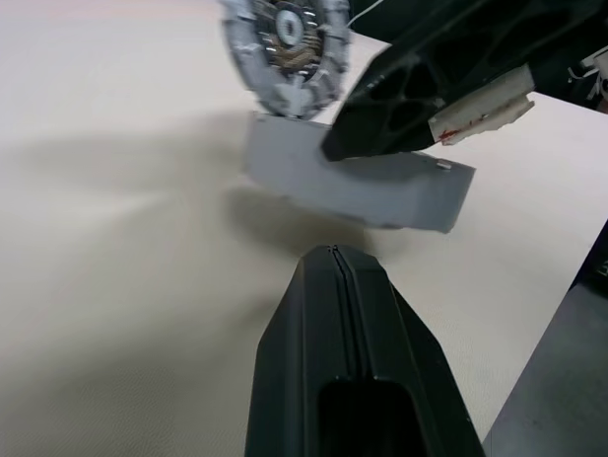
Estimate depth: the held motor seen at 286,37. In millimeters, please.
151 millimeters

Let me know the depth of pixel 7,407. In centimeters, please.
9.8 centimeters

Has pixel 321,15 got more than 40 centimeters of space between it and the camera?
no

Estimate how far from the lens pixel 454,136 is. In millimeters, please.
108 millimeters

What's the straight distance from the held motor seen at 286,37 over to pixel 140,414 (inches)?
5.5 inches

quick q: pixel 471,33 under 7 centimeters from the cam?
no

